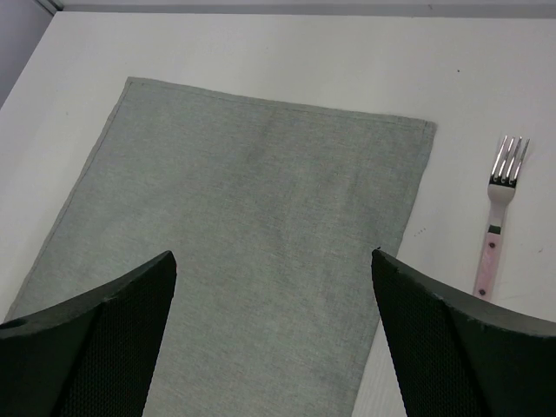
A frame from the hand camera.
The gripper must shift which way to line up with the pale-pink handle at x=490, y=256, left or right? right
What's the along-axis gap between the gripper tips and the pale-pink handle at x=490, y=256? 9.3 cm
